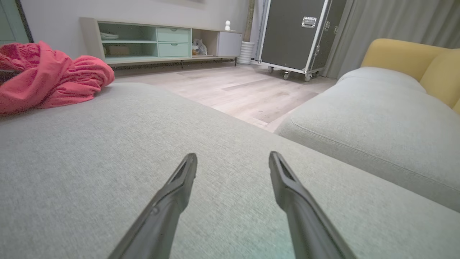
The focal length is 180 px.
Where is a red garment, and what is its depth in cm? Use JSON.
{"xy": [59, 81], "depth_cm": 31.3}
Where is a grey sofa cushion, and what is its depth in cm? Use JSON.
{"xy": [93, 152], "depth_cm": 20.3}
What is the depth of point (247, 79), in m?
2.23
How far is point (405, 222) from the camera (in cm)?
16.8
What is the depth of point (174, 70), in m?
2.23
